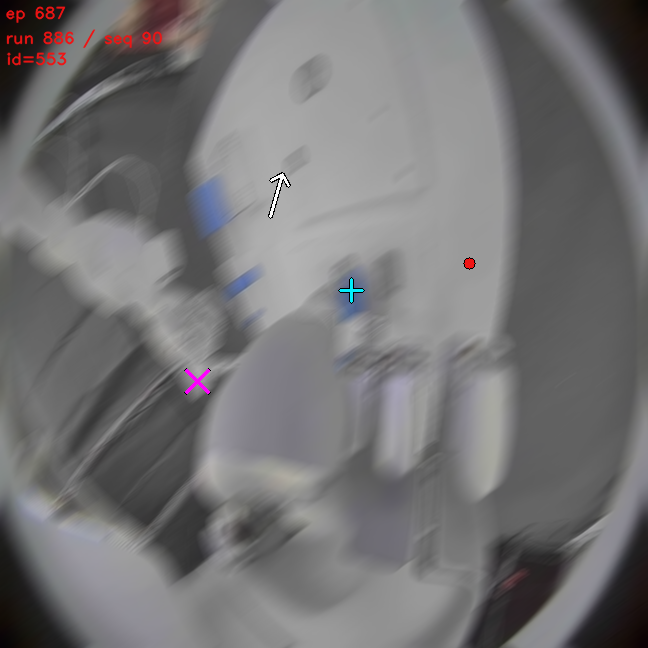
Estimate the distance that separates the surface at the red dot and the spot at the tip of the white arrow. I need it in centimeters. 15.3 cm.
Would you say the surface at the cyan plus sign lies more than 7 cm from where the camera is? Yes.
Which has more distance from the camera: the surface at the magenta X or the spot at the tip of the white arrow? The surface at the magenta X.
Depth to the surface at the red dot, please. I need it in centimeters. 9.1 cm.
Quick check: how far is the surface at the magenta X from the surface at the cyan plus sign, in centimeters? 19.2 cm.
